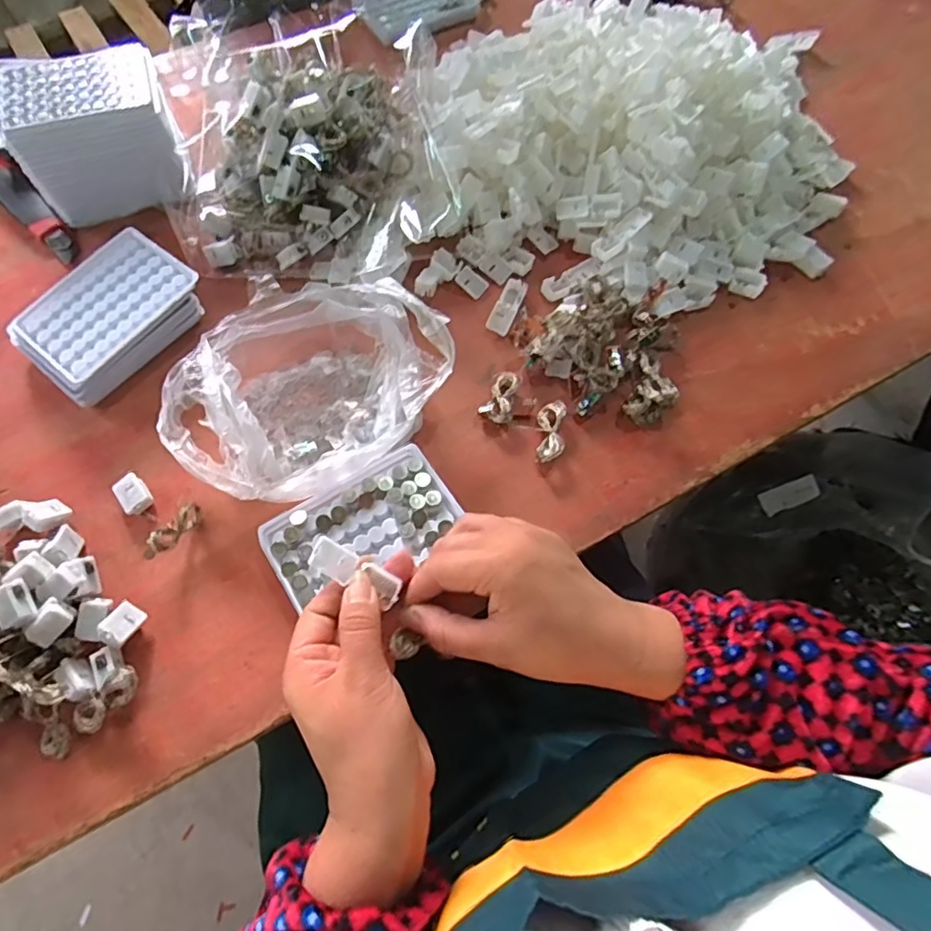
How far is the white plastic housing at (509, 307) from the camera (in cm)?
49.0
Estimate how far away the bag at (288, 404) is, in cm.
43.3
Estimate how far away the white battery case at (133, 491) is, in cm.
42.3
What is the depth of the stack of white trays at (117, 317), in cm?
47.4
